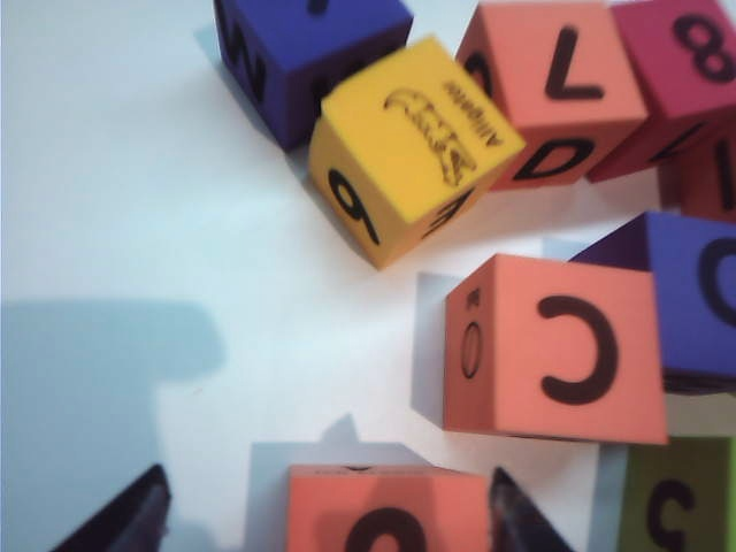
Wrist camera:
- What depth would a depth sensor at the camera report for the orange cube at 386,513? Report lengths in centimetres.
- 12.6cm
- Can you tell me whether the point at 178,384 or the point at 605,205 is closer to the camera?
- the point at 178,384
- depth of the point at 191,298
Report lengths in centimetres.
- 18.4cm
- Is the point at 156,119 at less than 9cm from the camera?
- nope
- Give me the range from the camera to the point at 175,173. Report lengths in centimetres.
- 19.8cm
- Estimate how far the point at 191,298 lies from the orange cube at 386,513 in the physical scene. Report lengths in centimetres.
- 10.2cm
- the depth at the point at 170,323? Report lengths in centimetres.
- 18.1cm
